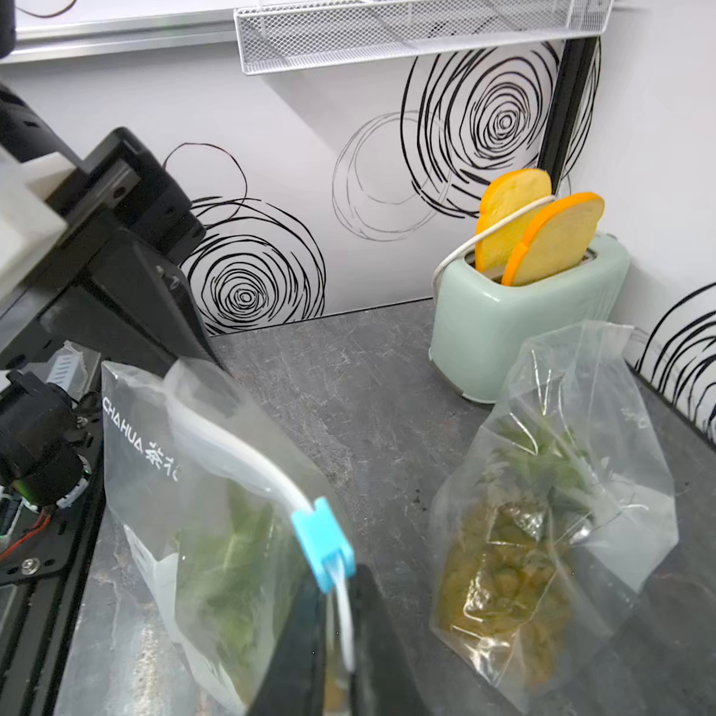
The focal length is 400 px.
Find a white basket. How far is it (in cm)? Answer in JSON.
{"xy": [298, 36], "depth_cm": 47.0}
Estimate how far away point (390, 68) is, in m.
0.56
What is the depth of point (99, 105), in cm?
51.9
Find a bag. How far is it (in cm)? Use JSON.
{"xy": [552, 511], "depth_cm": 30.1}
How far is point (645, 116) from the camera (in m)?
0.52
